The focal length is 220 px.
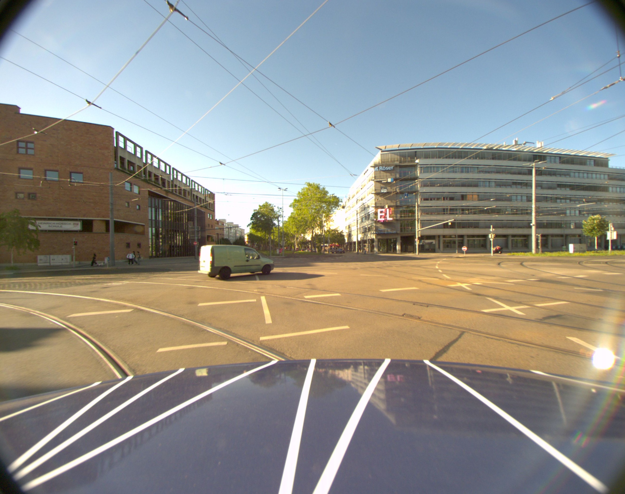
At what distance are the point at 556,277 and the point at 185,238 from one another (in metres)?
54.4

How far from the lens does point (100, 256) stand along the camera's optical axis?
105 ft

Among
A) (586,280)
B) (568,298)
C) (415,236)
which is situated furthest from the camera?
(415,236)

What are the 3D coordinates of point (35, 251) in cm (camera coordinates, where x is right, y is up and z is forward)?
(-3219, -29, 2535)

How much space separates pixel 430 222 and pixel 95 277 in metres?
55.8

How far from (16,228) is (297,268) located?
3298cm

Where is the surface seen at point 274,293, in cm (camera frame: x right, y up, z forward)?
(-146, -164, 816)

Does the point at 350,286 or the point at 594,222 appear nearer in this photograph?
the point at 350,286

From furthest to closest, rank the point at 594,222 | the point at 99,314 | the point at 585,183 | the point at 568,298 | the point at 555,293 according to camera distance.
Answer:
the point at 585,183, the point at 594,222, the point at 555,293, the point at 568,298, the point at 99,314

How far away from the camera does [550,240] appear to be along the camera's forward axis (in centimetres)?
5563

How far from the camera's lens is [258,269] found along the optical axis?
1264 cm

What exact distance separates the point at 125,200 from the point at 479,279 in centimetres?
4590

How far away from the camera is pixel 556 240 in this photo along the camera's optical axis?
56990mm

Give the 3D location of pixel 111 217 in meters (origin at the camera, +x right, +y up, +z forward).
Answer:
(-29.87, 4.73, 32.36)

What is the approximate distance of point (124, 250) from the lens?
34518mm

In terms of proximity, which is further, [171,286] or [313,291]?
[171,286]

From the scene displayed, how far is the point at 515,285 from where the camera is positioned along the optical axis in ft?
29.4

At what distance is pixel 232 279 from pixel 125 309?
19.6 feet

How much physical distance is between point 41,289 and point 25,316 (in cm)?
598

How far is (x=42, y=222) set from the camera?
29996 millimetres

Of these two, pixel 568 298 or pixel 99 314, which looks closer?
pixel 99 314

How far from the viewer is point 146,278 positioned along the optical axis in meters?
13.4

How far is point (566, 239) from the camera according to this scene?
57.1 m
